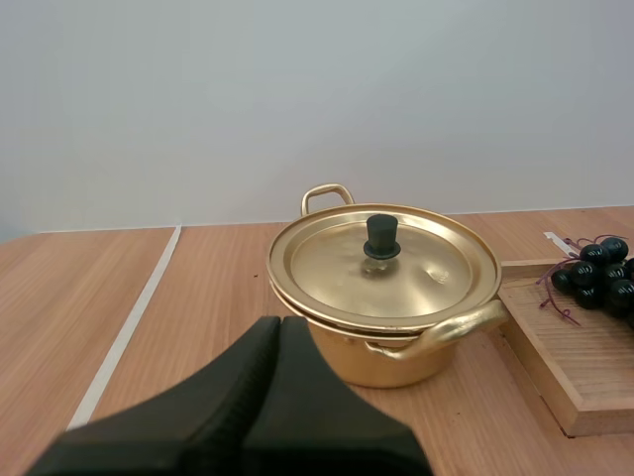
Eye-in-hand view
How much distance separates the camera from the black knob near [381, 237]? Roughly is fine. approximately 28 cm
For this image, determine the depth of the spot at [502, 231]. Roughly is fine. approximately 46 cm
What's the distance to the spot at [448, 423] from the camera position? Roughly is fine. approximately 25 cm
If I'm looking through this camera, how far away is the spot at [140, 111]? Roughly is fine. approximately 42 cm
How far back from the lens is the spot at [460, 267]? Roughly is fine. approximately 28 cm
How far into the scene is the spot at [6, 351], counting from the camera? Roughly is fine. approximately 31 cm
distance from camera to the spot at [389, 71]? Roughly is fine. approximately 41 cm
